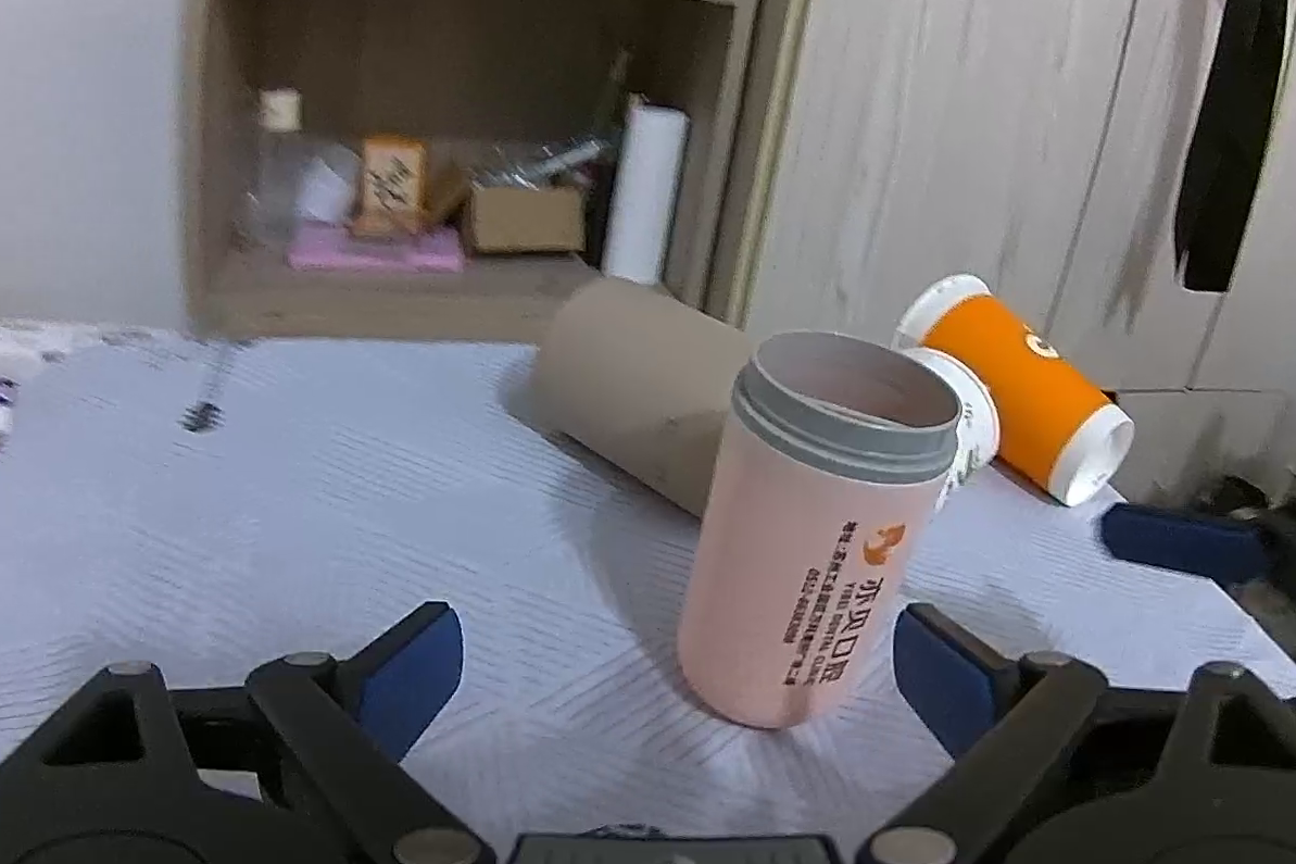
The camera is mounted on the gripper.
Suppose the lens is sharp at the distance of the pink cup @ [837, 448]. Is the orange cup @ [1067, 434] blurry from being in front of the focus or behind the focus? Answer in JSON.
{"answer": "behind the focus"}
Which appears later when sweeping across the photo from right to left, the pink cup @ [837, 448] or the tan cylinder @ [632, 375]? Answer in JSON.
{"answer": "the tan cylinder"}
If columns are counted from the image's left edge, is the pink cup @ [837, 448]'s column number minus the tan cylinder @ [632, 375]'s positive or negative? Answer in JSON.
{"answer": "positive"}
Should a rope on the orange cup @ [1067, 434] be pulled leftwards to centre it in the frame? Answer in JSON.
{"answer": "yes"}
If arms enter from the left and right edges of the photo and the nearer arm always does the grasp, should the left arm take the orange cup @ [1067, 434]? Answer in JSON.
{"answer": "no"}
